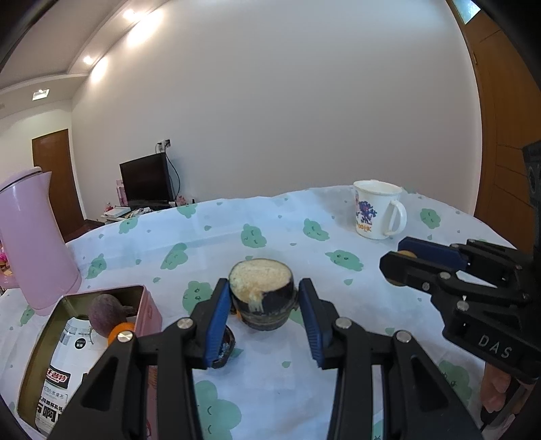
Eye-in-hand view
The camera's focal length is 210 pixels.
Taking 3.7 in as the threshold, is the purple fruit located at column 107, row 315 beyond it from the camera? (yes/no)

Yes

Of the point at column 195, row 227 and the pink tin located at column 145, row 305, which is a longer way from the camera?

point at column 195, row 227

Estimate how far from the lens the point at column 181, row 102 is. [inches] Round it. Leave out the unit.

54

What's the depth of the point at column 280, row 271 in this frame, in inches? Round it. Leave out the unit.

5

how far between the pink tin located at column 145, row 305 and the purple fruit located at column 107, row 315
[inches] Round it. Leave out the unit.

2

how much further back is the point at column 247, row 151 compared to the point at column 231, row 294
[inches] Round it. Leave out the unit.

50

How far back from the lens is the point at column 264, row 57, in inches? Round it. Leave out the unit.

41

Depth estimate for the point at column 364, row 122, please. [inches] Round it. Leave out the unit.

40

